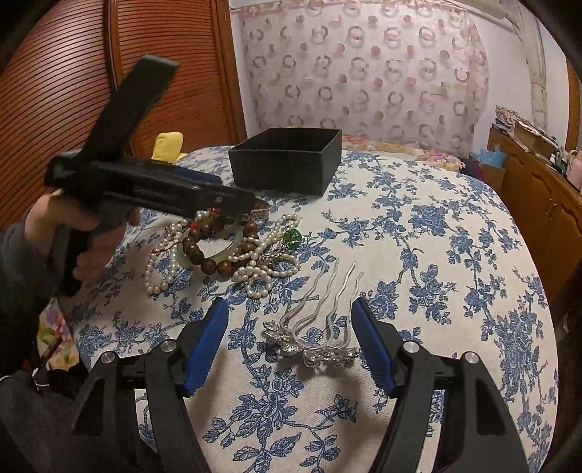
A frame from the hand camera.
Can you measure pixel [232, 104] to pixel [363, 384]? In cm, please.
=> Roughly 156.0 cm.
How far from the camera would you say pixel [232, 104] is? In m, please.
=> Estimated at 1.222 m.
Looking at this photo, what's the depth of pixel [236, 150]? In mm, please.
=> Approximately 292 mm.
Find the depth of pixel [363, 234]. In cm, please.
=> I'd estimate 21.1 cm.
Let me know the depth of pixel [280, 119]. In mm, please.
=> Approximately 2066 mm.
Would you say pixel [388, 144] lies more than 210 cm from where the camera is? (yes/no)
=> no
